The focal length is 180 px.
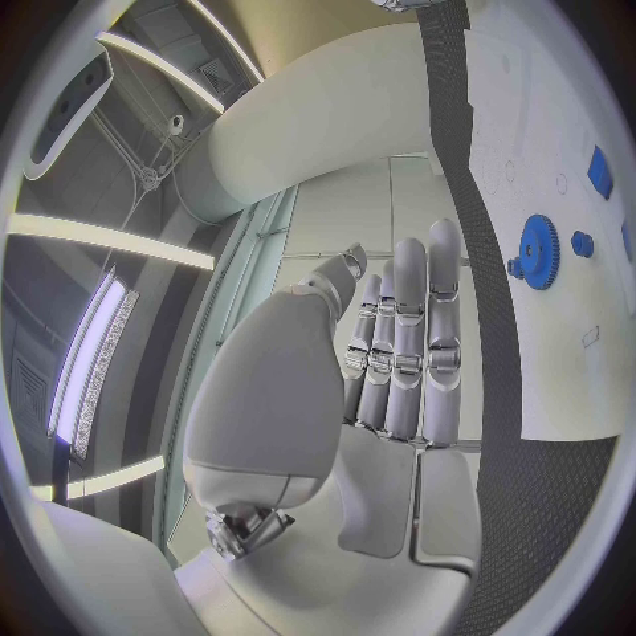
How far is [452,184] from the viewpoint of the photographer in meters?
0.357

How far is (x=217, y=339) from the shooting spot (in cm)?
164.9

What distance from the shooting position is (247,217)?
180.2 cm

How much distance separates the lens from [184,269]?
1488mm

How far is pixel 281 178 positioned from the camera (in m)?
1.206

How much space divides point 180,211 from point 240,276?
84.4 cm

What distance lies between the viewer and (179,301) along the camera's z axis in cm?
146.7

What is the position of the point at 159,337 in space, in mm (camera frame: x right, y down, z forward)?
(-1529, 127, 1307)

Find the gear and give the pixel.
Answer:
(539, 251)

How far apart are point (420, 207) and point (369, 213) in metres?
0.384

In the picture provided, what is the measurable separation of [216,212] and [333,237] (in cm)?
120.6

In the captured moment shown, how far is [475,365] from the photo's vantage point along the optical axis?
2.486 ft

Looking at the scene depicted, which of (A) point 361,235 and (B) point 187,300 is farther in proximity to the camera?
(B) point 187,300

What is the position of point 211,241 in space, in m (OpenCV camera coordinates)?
(-1.196, -0.689, 1.691)

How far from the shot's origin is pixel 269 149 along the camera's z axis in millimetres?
1018

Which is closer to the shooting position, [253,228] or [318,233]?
[318,233]

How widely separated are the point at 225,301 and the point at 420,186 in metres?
1.966

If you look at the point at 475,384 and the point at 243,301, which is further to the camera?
the point at 243,301
